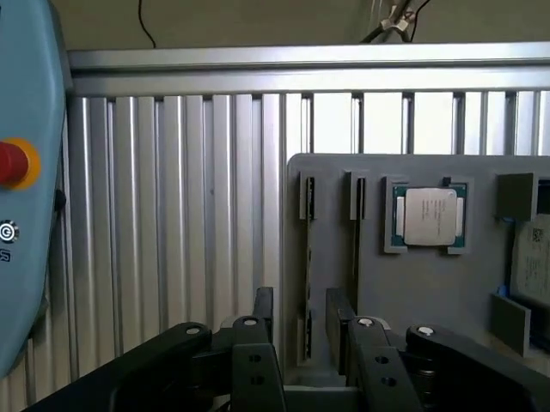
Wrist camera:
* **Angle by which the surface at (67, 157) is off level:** 0 deg
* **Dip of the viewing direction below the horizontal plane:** 87 deg
